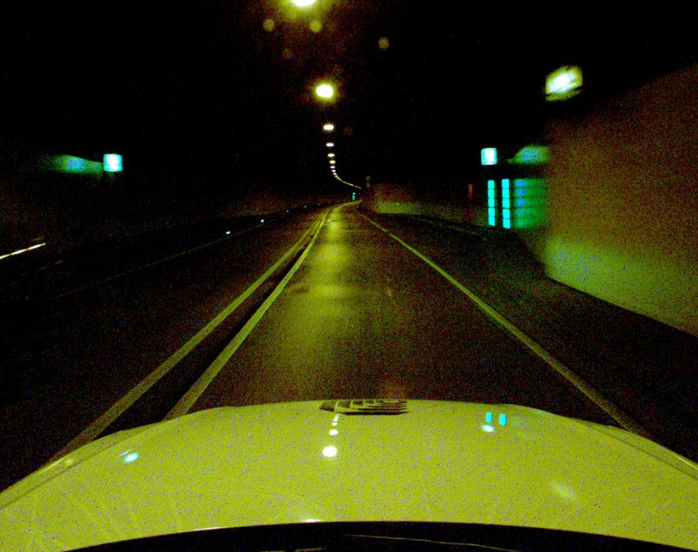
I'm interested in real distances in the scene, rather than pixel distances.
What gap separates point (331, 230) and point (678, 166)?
19.5m

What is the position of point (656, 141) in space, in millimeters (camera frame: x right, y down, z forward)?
(3307, -1420, 5546)

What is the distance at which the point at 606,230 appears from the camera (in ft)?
22.5

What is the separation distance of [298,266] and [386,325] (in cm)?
562

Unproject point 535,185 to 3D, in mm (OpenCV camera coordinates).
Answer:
(4025, -1920, 11271)

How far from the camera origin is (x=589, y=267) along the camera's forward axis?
7458 mm

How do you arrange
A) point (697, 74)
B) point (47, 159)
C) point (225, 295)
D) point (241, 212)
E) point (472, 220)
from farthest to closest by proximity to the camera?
point (241, 212) > point (472, 220) > point (47, 159) > point (225, 295) > point (697, 74)

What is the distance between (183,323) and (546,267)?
631cm

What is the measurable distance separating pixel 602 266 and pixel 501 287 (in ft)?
5.21

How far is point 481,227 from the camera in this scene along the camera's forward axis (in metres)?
19.9

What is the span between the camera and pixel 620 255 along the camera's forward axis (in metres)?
6.59

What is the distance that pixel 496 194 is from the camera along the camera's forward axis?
805 inches

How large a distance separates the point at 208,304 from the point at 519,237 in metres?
10.2

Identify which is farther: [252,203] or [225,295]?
[252,203]

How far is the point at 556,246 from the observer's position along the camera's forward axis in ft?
28.1

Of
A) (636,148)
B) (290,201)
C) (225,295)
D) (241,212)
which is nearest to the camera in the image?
(636,148)

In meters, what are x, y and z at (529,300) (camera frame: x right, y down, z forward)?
(2.40, 0.30, 7.15)

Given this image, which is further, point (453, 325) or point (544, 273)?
point (544, 273)

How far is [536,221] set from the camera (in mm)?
11595

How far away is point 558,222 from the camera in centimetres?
844

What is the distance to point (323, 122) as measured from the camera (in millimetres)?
23945

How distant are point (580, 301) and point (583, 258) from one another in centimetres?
111

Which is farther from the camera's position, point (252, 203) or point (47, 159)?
point (252, 203)
